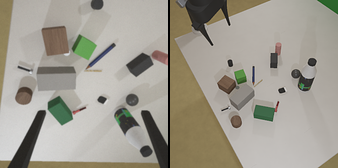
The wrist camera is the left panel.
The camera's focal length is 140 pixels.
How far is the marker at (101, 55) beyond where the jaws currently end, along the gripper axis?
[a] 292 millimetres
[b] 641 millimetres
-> a
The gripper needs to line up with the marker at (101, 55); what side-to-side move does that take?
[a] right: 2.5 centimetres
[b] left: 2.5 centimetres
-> a
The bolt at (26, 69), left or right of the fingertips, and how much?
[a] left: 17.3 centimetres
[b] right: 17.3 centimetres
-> a
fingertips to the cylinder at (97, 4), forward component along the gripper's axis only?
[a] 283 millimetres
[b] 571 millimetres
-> a
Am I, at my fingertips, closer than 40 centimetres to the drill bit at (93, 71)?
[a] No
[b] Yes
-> b
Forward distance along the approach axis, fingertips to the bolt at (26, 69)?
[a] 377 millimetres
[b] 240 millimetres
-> b
